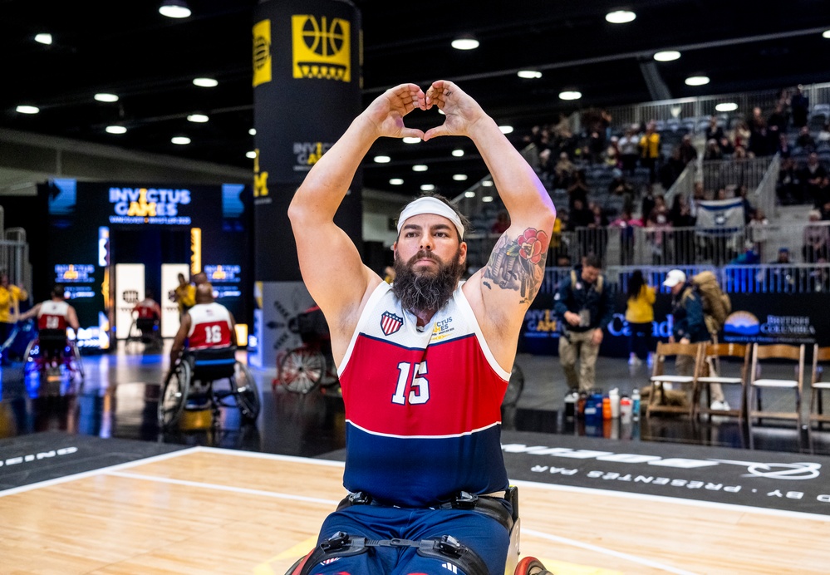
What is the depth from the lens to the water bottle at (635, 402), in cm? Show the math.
Opposite edges: (636, 388), (636, 421)
Actual span across the line of sight ~ 34.7 cm
Apparent span = 421 - 388 = 33 px
Focal length ~ 860 px
Depth = focal length * actual span / apparent span = 860 * 34.7 / 33 = 904.3 cm
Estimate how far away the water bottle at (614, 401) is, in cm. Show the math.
Opposite edges: (613, 388), (617, 418)
Actual span across the line of sight ~ 31.9 cm
Apparent span = sqrt((617 - 613)**2 + (418 - 388)**2) = 30 px
Depth = focal length * actual span / apparent span = 860 * 31.9 / 30 = 914.5 cm
